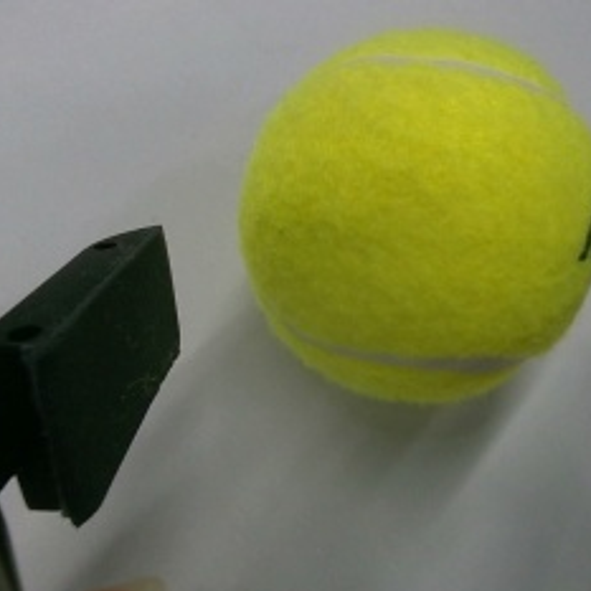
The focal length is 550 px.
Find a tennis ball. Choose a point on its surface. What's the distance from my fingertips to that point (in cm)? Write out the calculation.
Where the fingertips would meet: pixel (392, 280), depth ≈ 10.8 cm
Tennis ball: pixel (427, 214), depth ≈ 7.5 cm
Forward = object depth - fingertip depth = 7.5 - 10.8 = -3.3 cm
Right of the fingertips ≈ 0.3 cm
Down from the fingertips ≈ -0.8 cm
Distance = √(forward² + right² + down²) = √((-3.3)² + 0.3² + (-0.8)²) = 3.4 cm
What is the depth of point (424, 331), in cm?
7.9
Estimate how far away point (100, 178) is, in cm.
13.7
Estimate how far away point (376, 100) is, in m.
0.079
